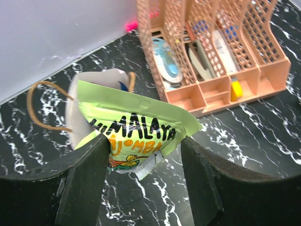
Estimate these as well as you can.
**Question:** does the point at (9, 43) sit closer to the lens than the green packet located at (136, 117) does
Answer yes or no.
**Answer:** No.

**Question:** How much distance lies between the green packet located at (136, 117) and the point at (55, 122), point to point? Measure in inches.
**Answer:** 17.8in.

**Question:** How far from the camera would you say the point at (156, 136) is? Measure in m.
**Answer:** 0.135m.

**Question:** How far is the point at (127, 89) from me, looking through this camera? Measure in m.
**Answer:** 0.354m.

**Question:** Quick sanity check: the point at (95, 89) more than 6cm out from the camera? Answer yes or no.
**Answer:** Yes.

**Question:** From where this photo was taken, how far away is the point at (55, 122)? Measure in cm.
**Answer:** 51.0cm.

